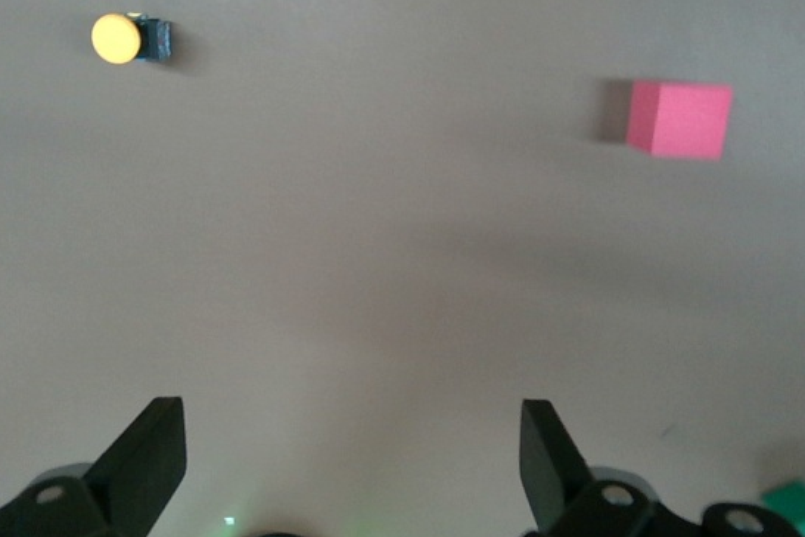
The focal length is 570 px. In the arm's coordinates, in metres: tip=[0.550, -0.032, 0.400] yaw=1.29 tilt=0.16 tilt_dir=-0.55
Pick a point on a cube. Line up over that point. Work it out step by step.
Cube: at (675, 117)
Going straight down, the gripper lands at: (395, 177)
Error right in the picture ≈ 0.237 m
Error up in the picture ≈ 0.059 m
Picture right, in the arm's axes = (cos(yaw), sin(yaw)) = (cos(1.29), sin(1.29)) = (0.277, 0.961)
Picture up, in the arm's axes = (-sin(yaw), cos(yaw)) = (-0.961, 0.277)
Move = error right · picture right + error up · picture up = 0.237 · (0.277, 0.961) + 0.059 · (-0.961, 0.277) = (0.009, 0.244) m
Goal = tip + move = (0.550, -0.032) + (0.009, 0.244) = (0.559, 0.212) m
Length of the move = √(0.009² + 0.244²) = 0.244 m
Lined up before the move (within 0.02 m)? 0.244 ≥ 0.02, so no
